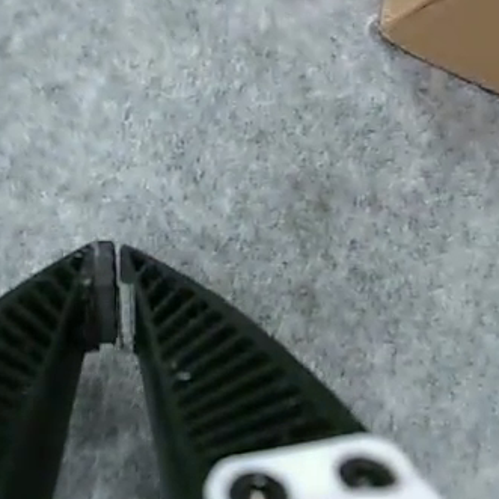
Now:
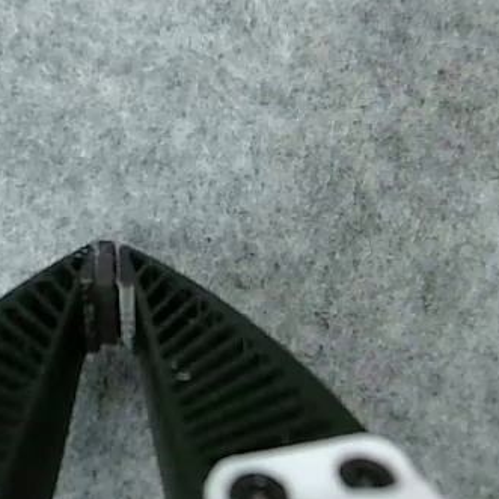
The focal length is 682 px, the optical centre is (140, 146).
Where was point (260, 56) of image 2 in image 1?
[205, 204]
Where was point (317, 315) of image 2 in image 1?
hidden
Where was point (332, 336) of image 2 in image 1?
hidden
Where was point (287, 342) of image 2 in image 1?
hidden
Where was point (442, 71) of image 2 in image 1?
[355, 242]
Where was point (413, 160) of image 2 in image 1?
[325, 317]
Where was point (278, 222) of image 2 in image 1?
hidden
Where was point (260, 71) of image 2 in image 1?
[203, 217]
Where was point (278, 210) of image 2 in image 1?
hidden
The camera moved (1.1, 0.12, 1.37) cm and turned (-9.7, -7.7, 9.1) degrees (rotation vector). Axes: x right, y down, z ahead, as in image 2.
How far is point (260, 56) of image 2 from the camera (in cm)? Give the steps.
Match in image 1: (205, 204)
Lens distortion: small
With the camera's turn undone = (205, 204) rotated by (9.7, 7.7, -9.1) degrees = (299, 70)
Disparity in x = 299 - 260 = 39 px
Pixels from centre = 299 - 140 = 159 px
Depth = (focal length * move right - pixels from centre * move ahead) / disparity = (682 * 1.1 - 159 * 1.37) / 39 = (750.2 - 217.83) / 39 = 532.37 / 39 = 13.7 cm
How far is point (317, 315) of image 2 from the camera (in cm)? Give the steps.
Match in image 1: hidden, so can't triangulate
Depth ~ 13.4 cm
